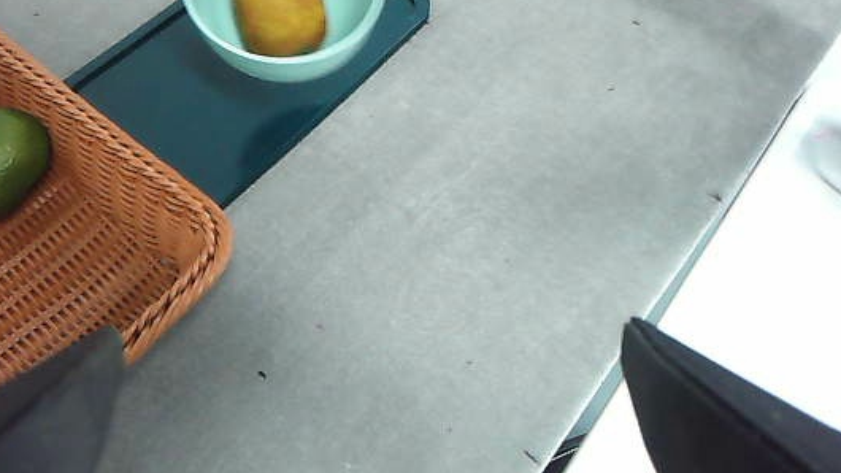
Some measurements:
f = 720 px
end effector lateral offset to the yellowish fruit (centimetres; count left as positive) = +6.7
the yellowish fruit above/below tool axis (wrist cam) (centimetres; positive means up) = +0.3
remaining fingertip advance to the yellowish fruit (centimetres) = 40.1
